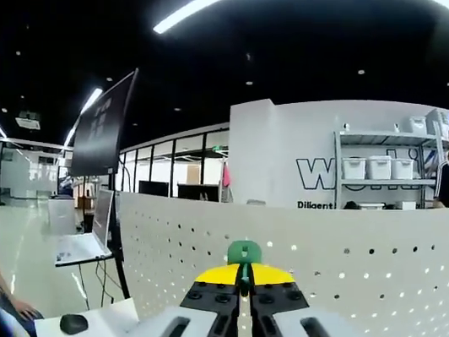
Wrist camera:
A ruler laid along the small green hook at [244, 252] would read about 2.5 cm.
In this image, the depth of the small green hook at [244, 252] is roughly 12.0 cm.
